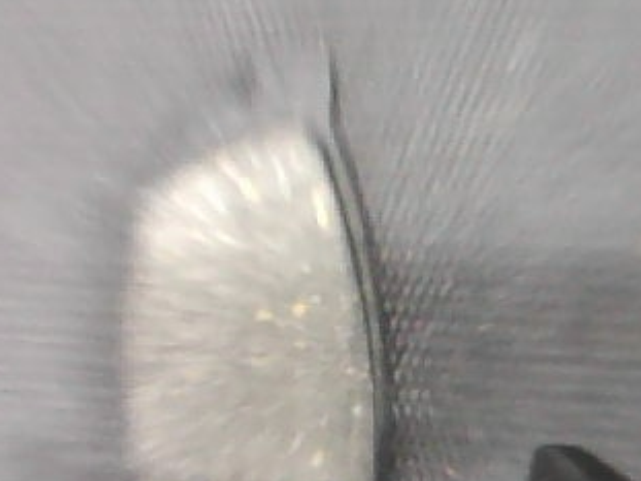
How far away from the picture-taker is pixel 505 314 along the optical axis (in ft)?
0.451

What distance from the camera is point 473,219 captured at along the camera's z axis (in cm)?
13.5

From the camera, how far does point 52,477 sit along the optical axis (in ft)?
0.476

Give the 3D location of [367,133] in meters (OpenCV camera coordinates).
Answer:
(0.006, -0.014, 0.134)

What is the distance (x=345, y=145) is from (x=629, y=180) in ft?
0.118

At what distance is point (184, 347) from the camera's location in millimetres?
140

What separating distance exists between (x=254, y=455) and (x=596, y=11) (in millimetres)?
73

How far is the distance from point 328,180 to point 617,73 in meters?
0.038

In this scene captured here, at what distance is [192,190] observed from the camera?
0.450 ft

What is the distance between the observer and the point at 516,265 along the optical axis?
5.36 inches

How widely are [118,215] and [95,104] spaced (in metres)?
0.015

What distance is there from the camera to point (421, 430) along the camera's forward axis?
141mm

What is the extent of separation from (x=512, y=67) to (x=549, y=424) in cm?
4.7

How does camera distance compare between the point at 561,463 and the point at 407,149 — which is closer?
the point at 561,463

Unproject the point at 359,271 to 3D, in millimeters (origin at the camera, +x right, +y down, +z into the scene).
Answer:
(5, 4, 137)

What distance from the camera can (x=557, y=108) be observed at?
0.435 feet

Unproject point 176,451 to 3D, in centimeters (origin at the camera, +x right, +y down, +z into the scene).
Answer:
(-2.0, 3.0, 14.3)

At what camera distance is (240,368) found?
0.140 m

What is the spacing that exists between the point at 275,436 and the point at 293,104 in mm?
46

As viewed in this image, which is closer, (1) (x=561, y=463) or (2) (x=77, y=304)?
(1) (x=561, y=463)
